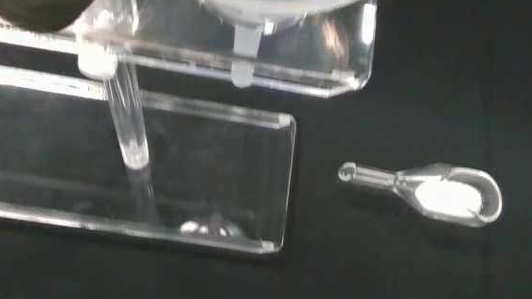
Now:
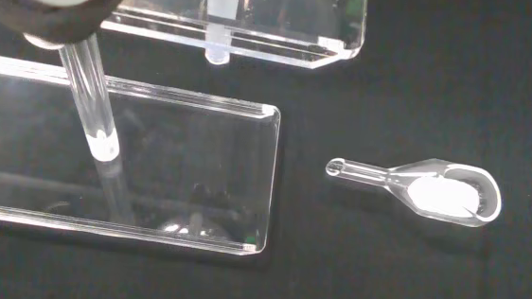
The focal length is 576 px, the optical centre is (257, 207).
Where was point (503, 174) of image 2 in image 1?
[504, 175]
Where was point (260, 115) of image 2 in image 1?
[277, 125]
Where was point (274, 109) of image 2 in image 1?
[290, 118]
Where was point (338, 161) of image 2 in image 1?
[350, 166]
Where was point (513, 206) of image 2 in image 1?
[514, 206]
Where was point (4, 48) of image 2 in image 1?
[42, 64]
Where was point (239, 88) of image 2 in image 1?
[257, 98]
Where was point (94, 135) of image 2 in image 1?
[127, 145]
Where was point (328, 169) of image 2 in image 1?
[341, 174]
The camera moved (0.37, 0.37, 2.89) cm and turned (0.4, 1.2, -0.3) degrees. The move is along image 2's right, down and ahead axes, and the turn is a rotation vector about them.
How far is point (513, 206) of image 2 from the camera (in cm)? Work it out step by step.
Same point in image 1: (514, 206)
Lens distortion: small
Corrected for the turn = (514, 206) rotated by (-0.4, -1.2, 0.3) degrees = (500, 211)
Disparity in x = 500 − 513 = -13 px
Pixels from centre = 500 − 257 = 243 px
Depth = (focal length × move right − pixels from centre × move ahead) / disparity = (576 × 0.37 − 243 × 2.89) / (-13) = (213.12 − 702.27) / (-13) = -489.15 / (-13) = 37.6 cm
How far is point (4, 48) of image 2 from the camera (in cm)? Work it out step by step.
Same point in image 1: (42, 64)
Lens distortion: small
Corrected for the turn = (42, 64) rotated by (-0.4, -1.2, 0.3) degrees = (29, 66)
Disparity in x = 29 − 4 = 25 px
Pixels from centre = 29 − 257 = -228 px
Depth = (focal length × move right − pixels from centre × move ahead) / disparity = (576 × 0.37 − (-228) × 2.89) / 25 = (213.12 − (-658.92)) / 25 = 872.04 / 25 = 34.9 cm
